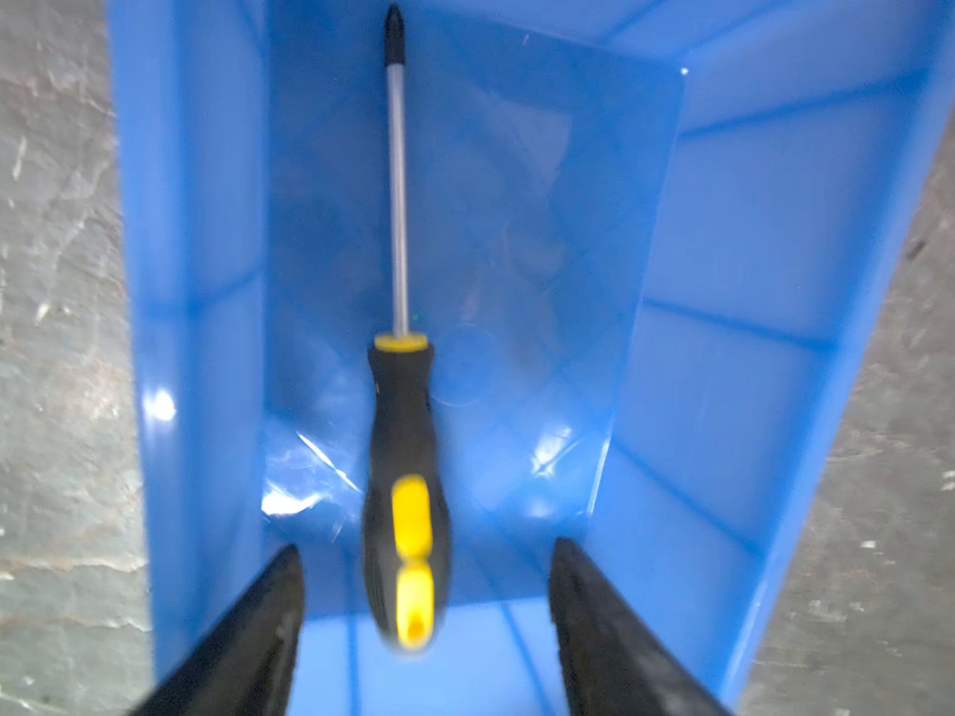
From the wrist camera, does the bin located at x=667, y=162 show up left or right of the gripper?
With the gripper as reference, the bin located at x=667, y=162 sits to the right.
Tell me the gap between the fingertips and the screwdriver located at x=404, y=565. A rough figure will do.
The distance separating the screwdriver located at x=404, y=565 from the fingertips is 7 millimeters.
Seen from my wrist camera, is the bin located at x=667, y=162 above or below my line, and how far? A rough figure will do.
In gripper coordinates, the vertical delta from the gripper's pointing axis to the bin located at x=667, y=162 is 78 millimeters up.
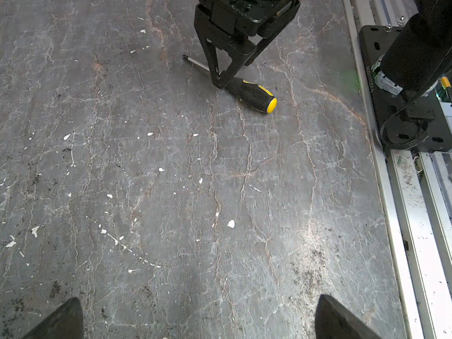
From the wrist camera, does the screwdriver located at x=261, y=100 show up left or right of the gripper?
With the gripper as reference, the screwdriver located at x=261, y=100 sits to the right.
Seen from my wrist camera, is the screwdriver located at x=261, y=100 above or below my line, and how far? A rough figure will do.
In gripper coordinates, the vertical delta from the gripper's pointing axis to the screwdriver located at x=261, y=100 is 41 millimeters up.
